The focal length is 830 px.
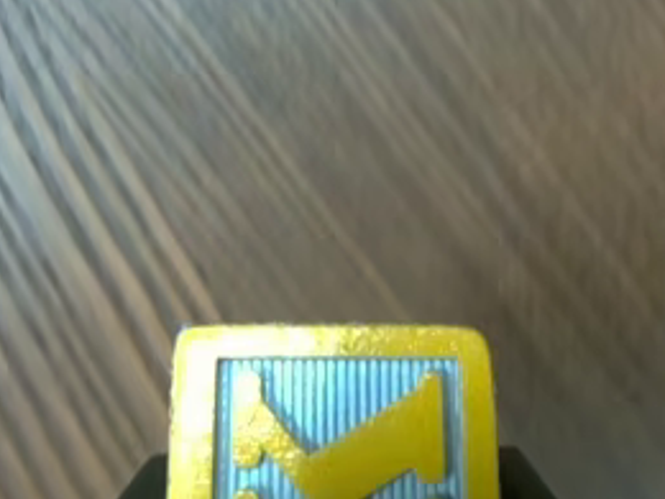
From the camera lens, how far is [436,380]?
0.264 ft

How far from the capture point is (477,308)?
5.90 inches

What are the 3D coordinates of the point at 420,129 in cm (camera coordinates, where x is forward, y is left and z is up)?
(14.6, -1.6, 2.1)

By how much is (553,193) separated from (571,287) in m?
0.017

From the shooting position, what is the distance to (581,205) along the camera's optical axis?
0.145 meters

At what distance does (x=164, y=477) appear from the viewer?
0.086 meters

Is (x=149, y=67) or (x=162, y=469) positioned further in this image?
(x=149, y=67)

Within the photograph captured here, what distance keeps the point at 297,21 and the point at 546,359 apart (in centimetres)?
7.5

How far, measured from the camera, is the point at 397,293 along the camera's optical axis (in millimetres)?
151

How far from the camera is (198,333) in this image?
0.270 feet

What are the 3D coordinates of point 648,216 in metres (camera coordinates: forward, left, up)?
(0.145, -0.055, 0.006)

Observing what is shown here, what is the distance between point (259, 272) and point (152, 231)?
21 millimetres

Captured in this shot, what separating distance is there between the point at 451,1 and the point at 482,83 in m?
0.015

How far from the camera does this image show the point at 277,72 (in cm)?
14.6

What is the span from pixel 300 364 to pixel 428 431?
1.4 cm

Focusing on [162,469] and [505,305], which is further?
[505,305]

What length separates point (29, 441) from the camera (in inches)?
6.33

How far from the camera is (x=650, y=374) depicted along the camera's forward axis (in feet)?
0.490

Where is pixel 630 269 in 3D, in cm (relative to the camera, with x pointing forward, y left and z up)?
(14.7, -5.3, -0.4)
